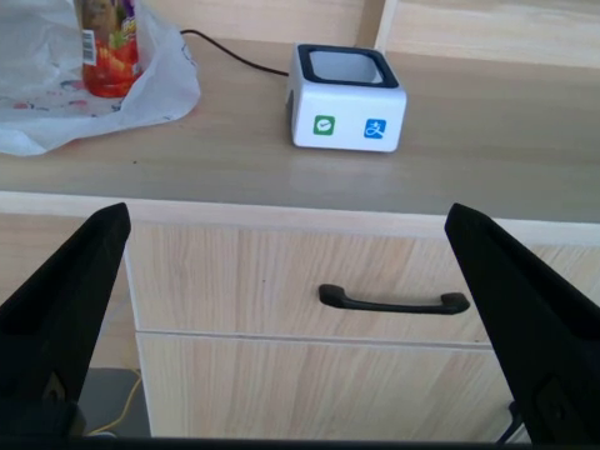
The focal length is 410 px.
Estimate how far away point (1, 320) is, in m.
0.08
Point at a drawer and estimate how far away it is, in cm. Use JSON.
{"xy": [226, 280], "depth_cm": 35.4}
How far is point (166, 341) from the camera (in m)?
0.40
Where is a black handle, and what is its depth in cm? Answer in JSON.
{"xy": [454, 305], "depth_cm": 36.0}
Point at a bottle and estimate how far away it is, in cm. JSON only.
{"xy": [113, 70], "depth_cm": 43.1}
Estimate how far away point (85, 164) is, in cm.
33.2
